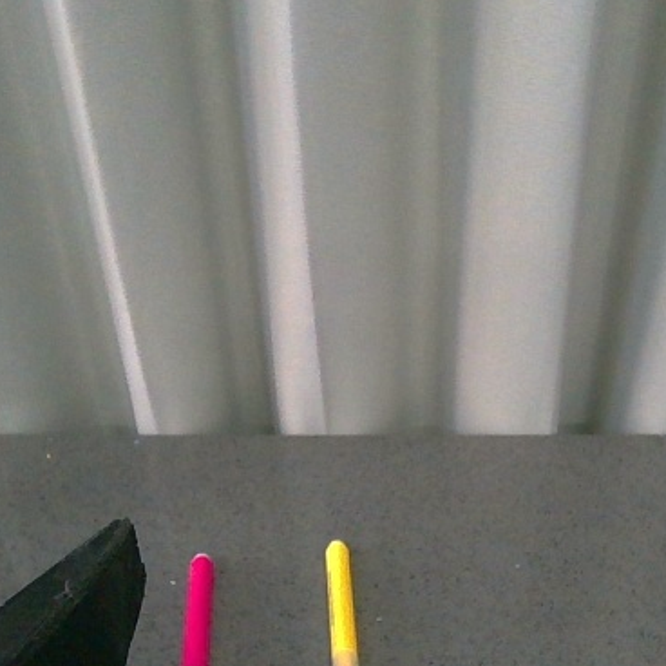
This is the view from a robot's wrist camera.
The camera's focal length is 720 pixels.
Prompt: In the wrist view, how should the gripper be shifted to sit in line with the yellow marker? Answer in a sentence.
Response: I'd say 2.4 centimeters left and 28.2 centimeters down.

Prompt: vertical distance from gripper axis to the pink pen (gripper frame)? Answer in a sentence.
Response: Offset is 28.1 centimeters down.

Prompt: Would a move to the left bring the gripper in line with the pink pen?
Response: yes

